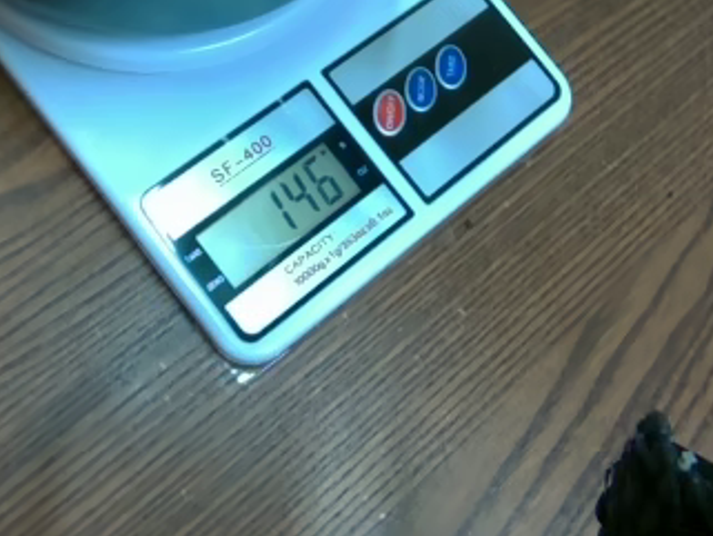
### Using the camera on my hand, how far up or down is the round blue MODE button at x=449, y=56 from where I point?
Up 1.2 centimeters

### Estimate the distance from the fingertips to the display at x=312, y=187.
~13.9 centimeters

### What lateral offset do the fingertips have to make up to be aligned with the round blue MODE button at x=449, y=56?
Right 5.7 centimeters

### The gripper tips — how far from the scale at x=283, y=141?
~14.5 centimeters

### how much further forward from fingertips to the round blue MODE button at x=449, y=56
~17.4 centimeters

